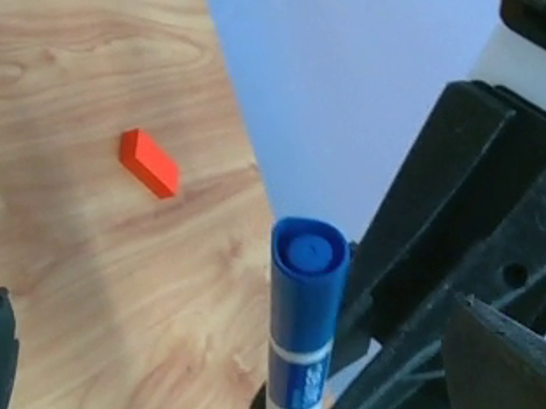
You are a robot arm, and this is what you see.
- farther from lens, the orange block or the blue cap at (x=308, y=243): the orange block
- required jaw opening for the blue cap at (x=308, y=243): 15 mm
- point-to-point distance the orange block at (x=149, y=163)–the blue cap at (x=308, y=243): 361 mm
